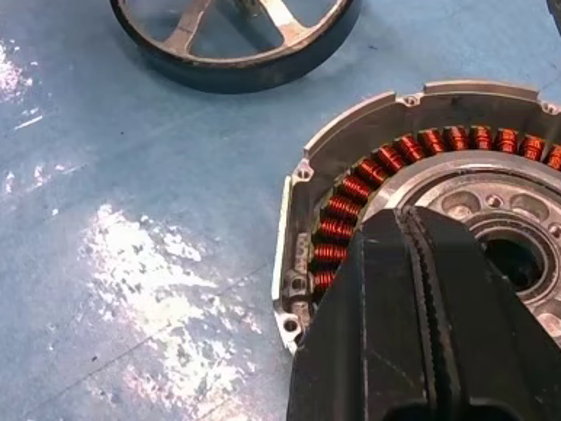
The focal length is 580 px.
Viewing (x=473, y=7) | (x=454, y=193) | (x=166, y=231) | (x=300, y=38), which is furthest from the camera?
(x=473, y=7)

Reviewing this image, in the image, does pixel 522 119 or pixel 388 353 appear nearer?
pixel 388 353

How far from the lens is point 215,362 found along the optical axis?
138 mm

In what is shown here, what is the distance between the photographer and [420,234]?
86 mm

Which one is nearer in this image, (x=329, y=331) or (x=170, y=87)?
(x=329, y=331)

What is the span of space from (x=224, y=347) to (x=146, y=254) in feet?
0.110

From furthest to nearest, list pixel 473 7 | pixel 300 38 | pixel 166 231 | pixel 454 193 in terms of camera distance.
pixel 473 7, pixel 300 38, pixel 166 231, pixel 454 193

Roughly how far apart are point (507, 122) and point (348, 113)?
43mm

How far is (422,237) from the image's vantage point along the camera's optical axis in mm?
86

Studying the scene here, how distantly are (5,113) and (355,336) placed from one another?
0.516 ft

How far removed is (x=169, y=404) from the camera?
13.3cm

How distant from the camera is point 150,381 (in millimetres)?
137

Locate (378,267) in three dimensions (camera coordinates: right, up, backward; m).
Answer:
(0.013, -0.008, -0.078)

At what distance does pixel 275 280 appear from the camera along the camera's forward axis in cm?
10.9

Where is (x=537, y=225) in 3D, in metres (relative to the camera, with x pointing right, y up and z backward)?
(0.055, -0.003, -0.119)

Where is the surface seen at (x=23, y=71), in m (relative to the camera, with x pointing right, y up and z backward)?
(-0.085, 0.047, -0.198)

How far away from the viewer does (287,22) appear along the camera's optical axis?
188mm

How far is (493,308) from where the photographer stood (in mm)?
70

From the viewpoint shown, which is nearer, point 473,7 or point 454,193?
point 454,193

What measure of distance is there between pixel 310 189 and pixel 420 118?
3.6cm

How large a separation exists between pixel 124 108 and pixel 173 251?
0.057m

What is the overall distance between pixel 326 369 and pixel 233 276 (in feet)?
0.277

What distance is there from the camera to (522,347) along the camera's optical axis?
0.218 feet
